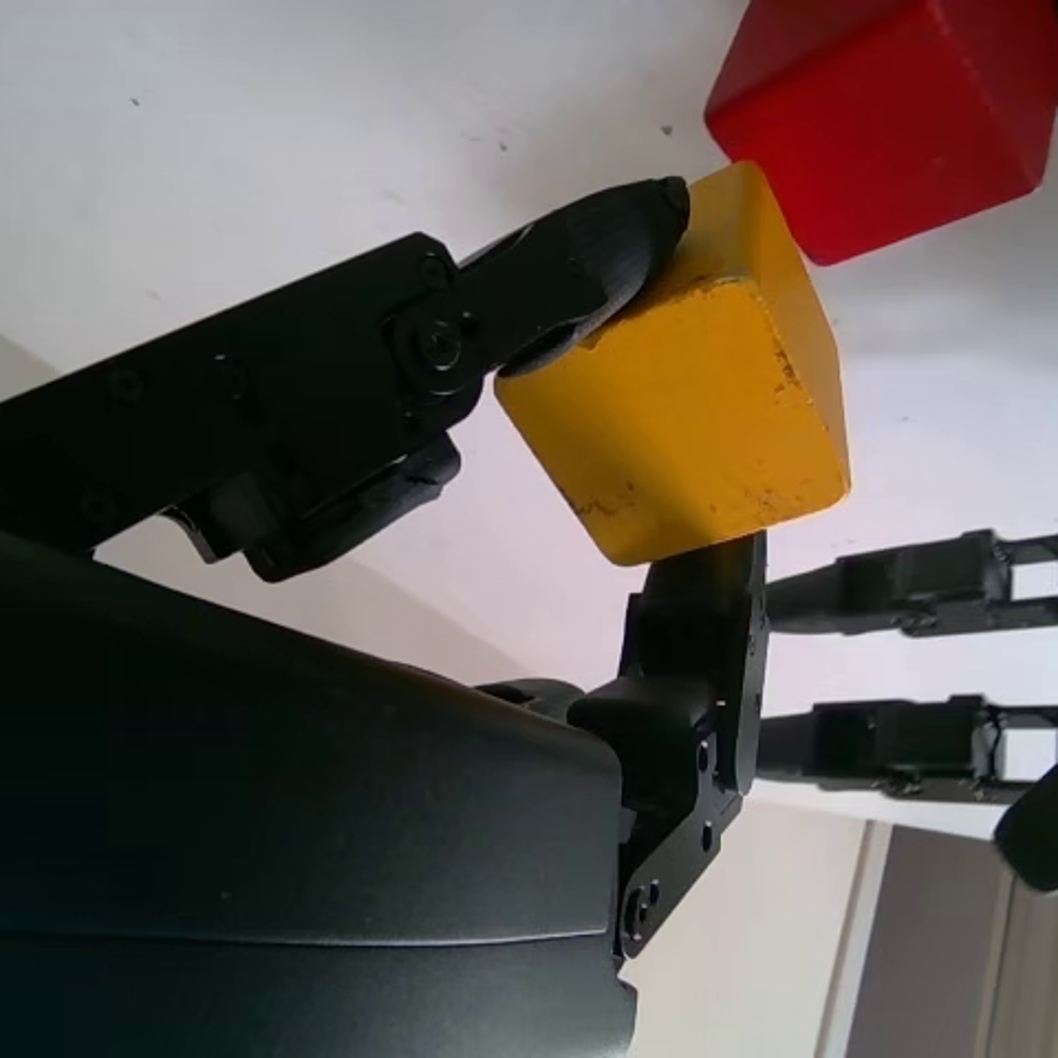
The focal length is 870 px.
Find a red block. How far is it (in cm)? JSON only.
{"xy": [895, 120], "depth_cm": 15.2}
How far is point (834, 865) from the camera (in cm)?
92.5
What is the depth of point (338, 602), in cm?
68.8
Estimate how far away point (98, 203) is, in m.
0.374
